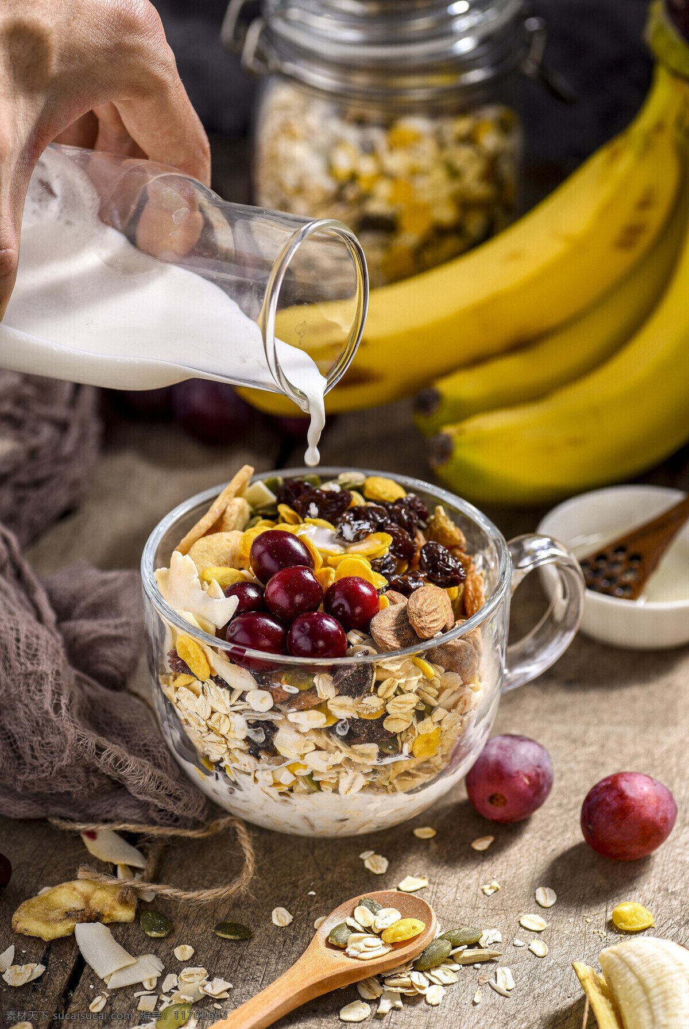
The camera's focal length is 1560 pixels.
### If you measured straight from the mug handle seen at column 556, row 613 to the glass mug seen at column 329, row 760 with a ruler, what would you get (cm)? Tell me briefly.
Close to 10.6 cm.

### How much distance separates the camera from the twine string (cm)? Tell me briefly.
Roughly 46.8 cm from the viewpoint.

### How far is the twine string seen at column 157, row 853 located from the red grape seen at column 627, row 815 (cm)? Tell me briefly.
Estimated: 14.0 cm.

### What's the distance from my viewpoint to the red grape seen at column 627, row 815 (cm)? Tell me briefly.
About 46.2 cm from the camera.

### What depth does the camera see the coconut flake seen at column 101, row 949 at (cm)? Tell me briefly.
43.4 cm from the camera.

### Which lies at the greater depth: the mug handle seen at column 556, row 613 or the glass mug? Answer in a sentence.
I'd go with the mug handle.

